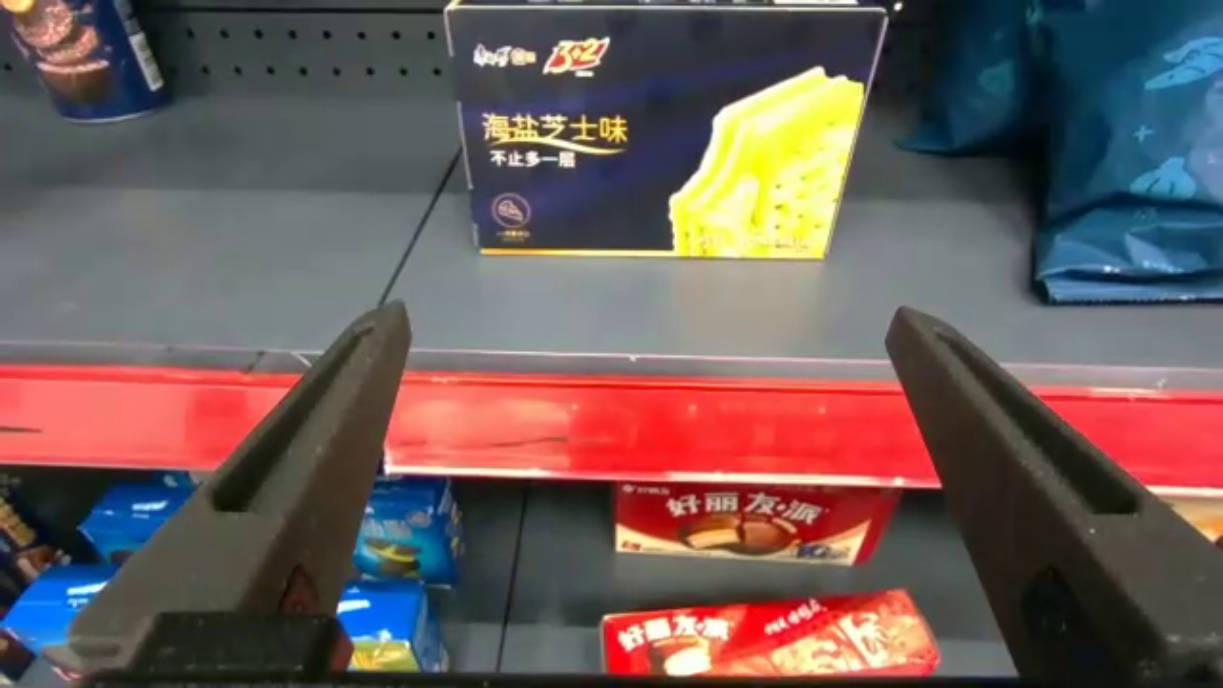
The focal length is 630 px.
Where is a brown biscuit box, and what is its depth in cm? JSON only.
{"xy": [813, 524], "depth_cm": 60.6}
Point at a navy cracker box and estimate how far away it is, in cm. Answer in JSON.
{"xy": [660, 115], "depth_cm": 27.7}
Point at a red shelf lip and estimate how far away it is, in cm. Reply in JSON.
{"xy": [117, 417], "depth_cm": 25.4}
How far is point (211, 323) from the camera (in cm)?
26.5
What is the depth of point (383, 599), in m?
0.47
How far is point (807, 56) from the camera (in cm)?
26.0
